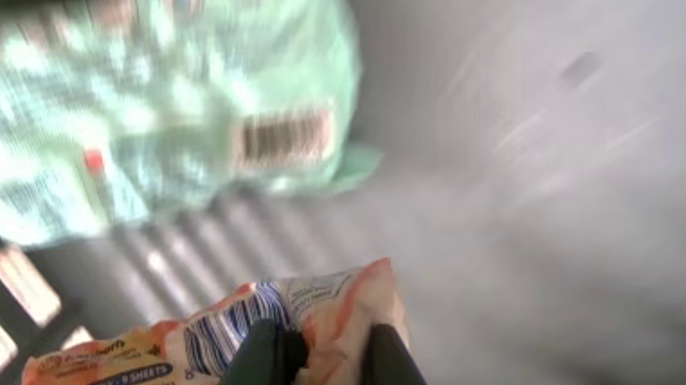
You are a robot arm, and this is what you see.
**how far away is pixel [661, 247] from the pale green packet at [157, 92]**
16.4 cm.

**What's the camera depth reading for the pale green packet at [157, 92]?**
15.9 cm.

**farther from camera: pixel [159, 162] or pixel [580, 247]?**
Pixel [580, 247].

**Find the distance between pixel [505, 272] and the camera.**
19.9 cm.

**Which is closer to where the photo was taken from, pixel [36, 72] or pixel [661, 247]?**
Pixel [36, 72].

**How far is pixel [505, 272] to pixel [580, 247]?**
2.5 cm.

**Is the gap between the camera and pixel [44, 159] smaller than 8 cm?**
No.

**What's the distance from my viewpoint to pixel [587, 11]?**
16.8 cm.

